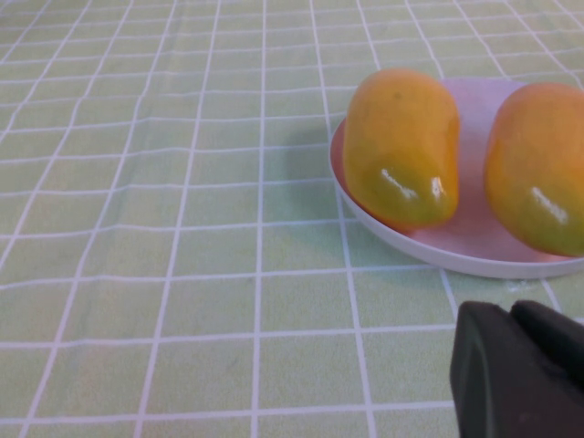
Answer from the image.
Tell me the distance between the camera and the point at (531,296).
=> 27.0 cm
does the camera sit more than 70 cm from the point at (120,346)
=> no
Which object lies further away from the lens, the point at (296,31) or the point at (30,172)?
=> the point at (296,31)
Is the point at (349,411) further away from the camera than the point at (505,355)?
=> yes
